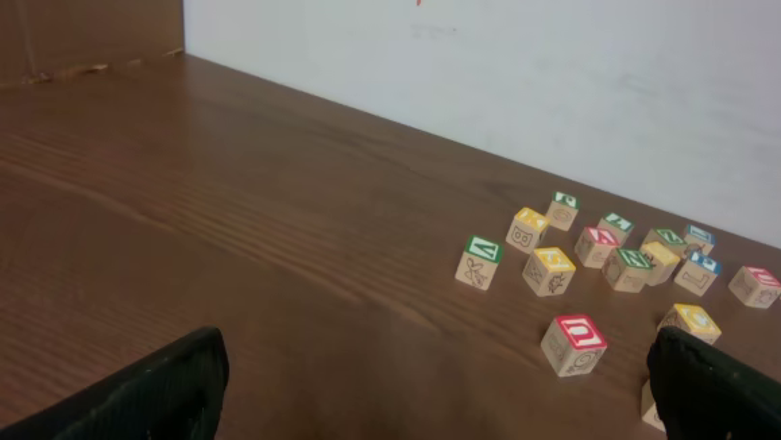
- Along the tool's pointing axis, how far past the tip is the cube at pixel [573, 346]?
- 153 mm more.
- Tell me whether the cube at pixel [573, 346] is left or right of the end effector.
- Right, that's it.
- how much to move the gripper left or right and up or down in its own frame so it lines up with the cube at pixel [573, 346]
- It's 95 mm right and 150 mm down in the gripper's frame.
